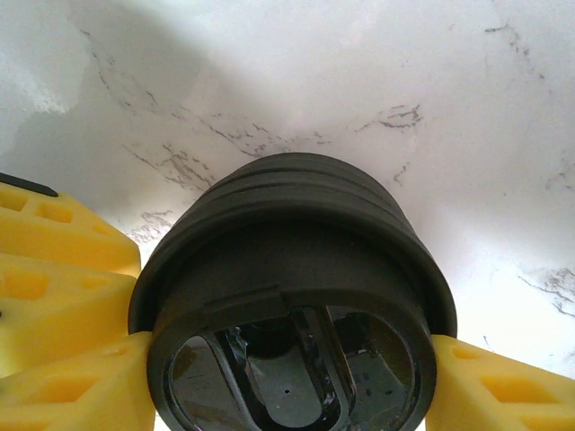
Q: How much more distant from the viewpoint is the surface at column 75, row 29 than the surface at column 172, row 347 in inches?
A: 1.9
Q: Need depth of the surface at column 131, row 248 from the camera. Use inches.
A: 4.5
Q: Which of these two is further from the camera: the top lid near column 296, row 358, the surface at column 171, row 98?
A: surface at column 171, row 98
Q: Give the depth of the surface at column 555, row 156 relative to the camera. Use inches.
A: 4.6
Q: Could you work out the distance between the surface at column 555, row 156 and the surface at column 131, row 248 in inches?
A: 5.7
